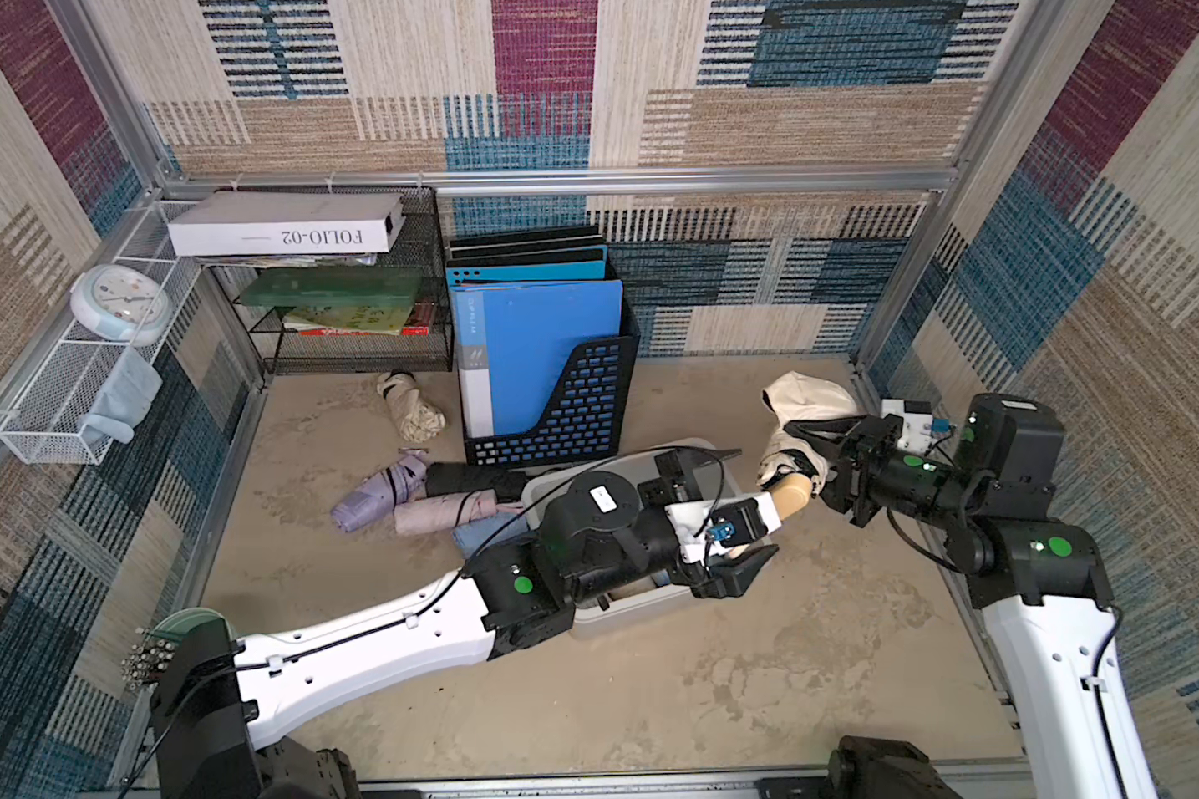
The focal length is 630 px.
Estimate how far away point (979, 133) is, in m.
0.899
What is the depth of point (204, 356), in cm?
109.8
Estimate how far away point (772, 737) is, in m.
0.813
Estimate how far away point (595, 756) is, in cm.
80.3
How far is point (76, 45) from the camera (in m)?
0.783
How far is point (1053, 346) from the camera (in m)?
0.815
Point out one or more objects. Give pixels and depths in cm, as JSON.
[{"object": "red and green book", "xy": [417, 320], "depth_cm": 103.5}, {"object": "green book on shelf", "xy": [287, 287], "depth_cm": 99.4}, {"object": "white FOLIO-02 box", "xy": [374, 221], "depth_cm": 80.6}, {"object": "white round clock", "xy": [127, 306], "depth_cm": 76.6}, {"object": "black wire shelf rack", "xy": [390, 311], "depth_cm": 104.0}, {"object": "teal file folder", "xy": [587, 262], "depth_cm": 95.6}]
